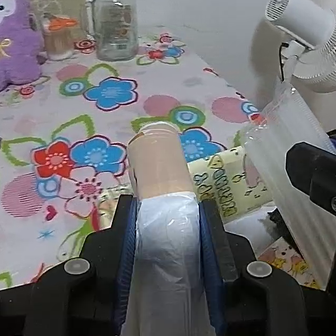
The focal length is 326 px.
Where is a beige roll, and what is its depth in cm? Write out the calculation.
Position in the image: (160, 171)
Endpoints: (127, 170), (184, 155)
Size in pixels = sqrt((184 - 127)^2 + (170 - 155)^2) = 59 px
Real size ≈ 2.3 cm
Depth = focal length * real size / size in pixels = 326 * 2.3 / 59 = 12.7 cm
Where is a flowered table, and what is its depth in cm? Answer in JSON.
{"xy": [76, 123], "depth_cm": 43.6}
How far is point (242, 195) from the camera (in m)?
0.266
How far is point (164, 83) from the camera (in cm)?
50.9
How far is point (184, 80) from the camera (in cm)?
51.9
